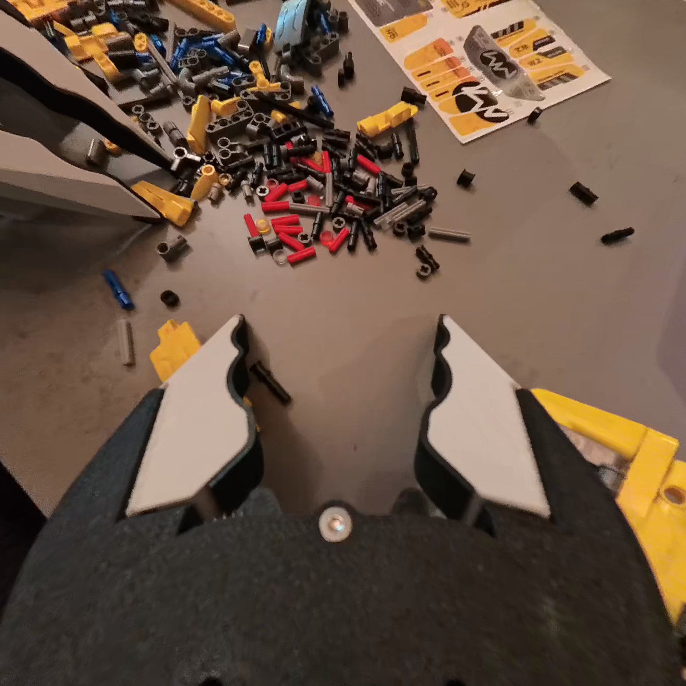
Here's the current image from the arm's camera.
From where the picture was taken, pixel (133,140) is about 153mm away.
Pixel (206,211) appears at a camera distance of 167mm.
The camera depth at pixel (154,239) is 161mm.
The z-distance from the camera to pixel (587,195) is 173mm.
